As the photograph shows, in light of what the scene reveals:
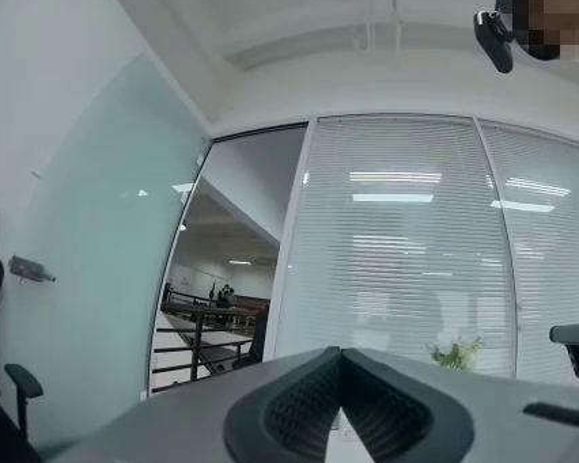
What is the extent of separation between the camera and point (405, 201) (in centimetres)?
90.6

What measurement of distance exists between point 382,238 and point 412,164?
0.483 meters

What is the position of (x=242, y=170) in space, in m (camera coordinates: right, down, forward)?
(-0.542, -0.692, 2.363)

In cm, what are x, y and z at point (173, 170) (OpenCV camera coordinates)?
(-82.8, -43.3, 141.6)

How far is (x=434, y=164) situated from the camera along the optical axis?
929 mm

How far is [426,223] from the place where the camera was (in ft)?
2.710

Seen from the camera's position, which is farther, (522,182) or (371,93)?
(371,93)

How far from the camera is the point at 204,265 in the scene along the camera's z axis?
4.289m

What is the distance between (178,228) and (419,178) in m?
1.596

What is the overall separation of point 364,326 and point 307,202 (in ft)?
2.239

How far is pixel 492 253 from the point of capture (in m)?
0.642

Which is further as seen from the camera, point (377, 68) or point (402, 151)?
point (377, 68)

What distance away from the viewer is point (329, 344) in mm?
780

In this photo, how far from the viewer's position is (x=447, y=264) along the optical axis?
71.6 centimetres

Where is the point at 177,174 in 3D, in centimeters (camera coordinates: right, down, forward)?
(-81.4, -41.2, 145.2)

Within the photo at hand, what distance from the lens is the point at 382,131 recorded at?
45.09 inches

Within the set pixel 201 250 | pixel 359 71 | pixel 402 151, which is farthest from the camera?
pixel 201 250

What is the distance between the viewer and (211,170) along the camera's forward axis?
6.335 ft

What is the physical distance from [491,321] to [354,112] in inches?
57.17

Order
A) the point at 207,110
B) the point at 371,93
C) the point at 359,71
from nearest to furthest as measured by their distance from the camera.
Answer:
the point at 371,93, the point at 359,71, the point at 207,110

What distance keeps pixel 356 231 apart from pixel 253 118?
4.222 feet

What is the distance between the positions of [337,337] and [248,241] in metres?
3.433
